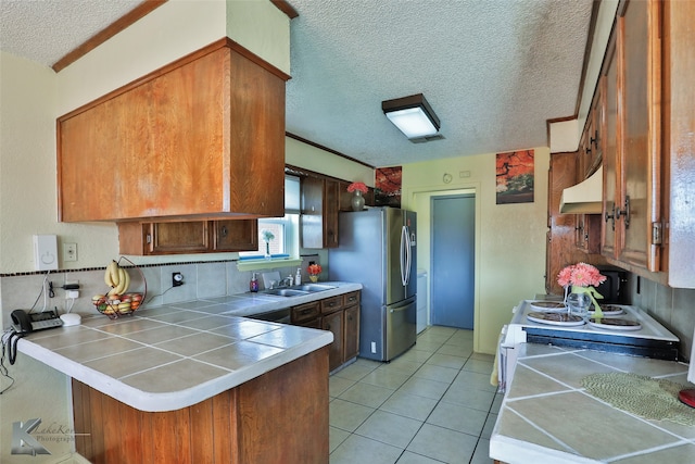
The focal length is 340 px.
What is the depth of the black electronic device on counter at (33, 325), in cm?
177.1
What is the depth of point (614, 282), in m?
2.457
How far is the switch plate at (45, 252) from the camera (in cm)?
193.9
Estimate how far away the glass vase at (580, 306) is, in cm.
190.4
